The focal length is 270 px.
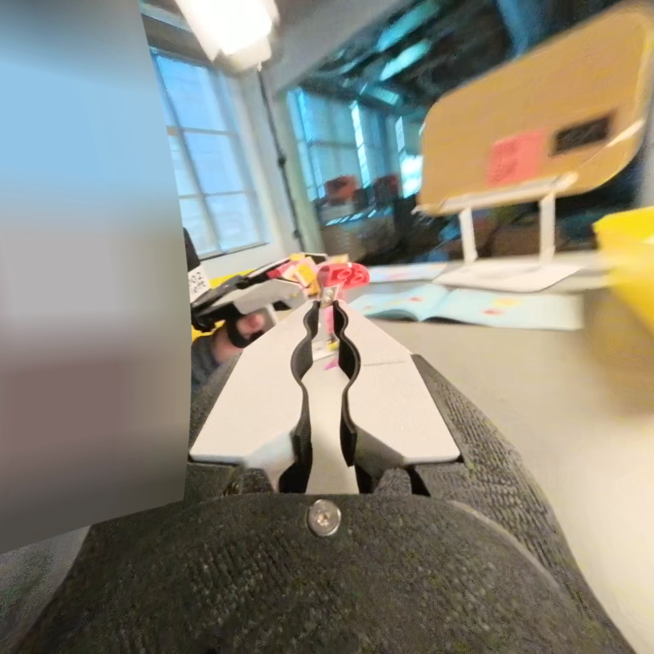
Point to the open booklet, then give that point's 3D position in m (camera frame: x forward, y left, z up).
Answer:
[460, 304], at (0.474, -0.231, 0.039)

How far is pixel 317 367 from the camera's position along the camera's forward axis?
0.40 meters

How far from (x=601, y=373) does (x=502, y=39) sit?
5883mm

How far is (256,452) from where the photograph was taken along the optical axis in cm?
6.5

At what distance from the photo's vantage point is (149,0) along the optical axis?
6.831 ft

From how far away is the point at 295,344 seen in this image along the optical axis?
0.10m

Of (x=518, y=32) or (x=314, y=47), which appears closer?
(x=314, y=47)

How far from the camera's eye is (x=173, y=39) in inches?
111.62

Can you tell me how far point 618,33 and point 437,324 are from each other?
0.47 meters

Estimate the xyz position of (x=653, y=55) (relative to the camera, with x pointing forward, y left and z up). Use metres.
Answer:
(0.364, -0.433, 0.361)

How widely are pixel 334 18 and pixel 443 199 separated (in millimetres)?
3305

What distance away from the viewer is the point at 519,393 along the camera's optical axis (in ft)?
0.87

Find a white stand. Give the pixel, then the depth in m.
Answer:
(530,117), 0.468 m

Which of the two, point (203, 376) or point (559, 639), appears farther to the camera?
point (203, 376)

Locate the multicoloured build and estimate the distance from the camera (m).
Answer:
(300, 274), 0.237 m

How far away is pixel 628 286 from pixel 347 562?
0.51 metres

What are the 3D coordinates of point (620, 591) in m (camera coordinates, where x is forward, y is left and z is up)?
(0.133, -0.142, -0.128)

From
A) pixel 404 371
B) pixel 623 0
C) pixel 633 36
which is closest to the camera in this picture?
pixel 404 371

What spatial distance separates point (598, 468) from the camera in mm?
187

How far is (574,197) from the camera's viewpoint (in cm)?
342.9
